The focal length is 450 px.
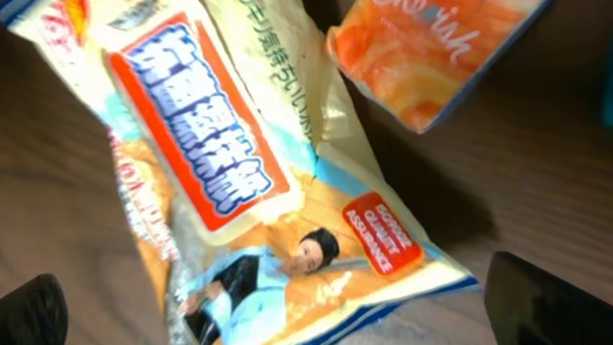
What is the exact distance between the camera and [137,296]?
0.233 m

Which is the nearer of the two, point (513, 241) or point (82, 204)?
point (513, 241)

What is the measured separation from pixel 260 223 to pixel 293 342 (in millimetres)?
45

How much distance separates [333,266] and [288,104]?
62 millimetres

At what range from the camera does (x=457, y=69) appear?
0.156 meters

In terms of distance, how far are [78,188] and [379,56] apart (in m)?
0.183

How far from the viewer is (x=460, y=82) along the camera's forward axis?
15.8 cm

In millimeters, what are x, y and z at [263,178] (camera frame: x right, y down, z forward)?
(-17, 2, 172)

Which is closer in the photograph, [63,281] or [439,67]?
[439,67]

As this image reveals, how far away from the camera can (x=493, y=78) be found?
18.0 centimetres

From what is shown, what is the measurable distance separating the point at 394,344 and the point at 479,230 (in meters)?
0.059

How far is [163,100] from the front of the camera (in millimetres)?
165

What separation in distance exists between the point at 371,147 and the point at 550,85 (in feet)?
0.232

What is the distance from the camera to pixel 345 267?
162 millimetres

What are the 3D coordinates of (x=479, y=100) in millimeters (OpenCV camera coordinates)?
(68, -29, 182)

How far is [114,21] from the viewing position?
161 mm

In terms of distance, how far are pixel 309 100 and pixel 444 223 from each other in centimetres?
7.4

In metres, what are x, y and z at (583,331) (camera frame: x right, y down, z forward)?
(0.042, 0.024, 0.075)

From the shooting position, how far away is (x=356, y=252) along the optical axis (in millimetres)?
162

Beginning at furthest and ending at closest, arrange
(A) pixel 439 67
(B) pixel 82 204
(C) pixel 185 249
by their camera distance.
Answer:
(B) pixel 82 204 → (C) pixel 185 249 → (A) pixel 439 67

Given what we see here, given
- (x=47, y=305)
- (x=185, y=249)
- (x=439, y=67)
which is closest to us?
(x=47, y=305)

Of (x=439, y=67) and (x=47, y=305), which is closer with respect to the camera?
(x=47, y=305)

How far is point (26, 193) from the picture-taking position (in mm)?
253
